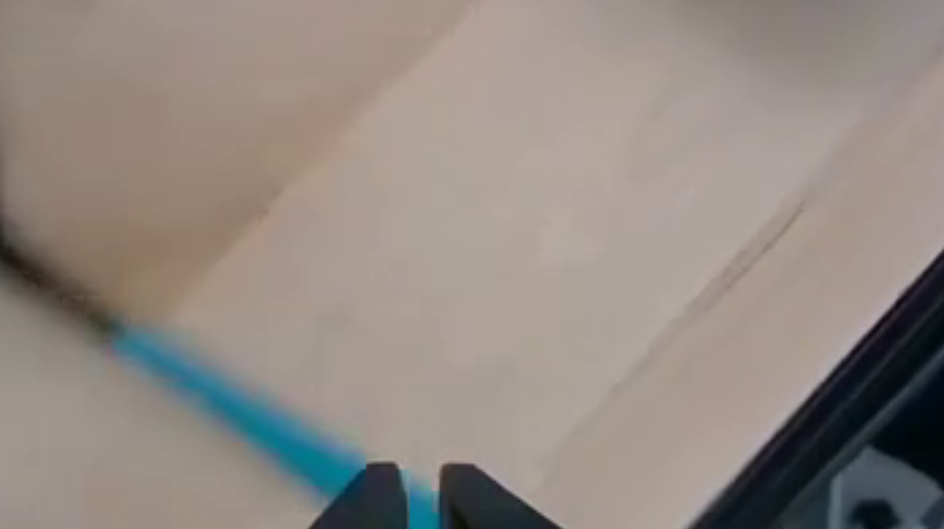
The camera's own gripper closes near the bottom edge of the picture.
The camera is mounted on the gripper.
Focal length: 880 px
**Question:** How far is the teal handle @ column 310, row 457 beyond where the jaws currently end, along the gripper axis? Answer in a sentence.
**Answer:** The teal handle @ column 310, row 457 is 0.069 metres ahead.

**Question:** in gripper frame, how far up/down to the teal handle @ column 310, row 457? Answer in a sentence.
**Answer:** Move 0.027 metres down.

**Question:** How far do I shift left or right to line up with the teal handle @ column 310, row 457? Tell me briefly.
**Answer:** Something like 0.019 metres left.

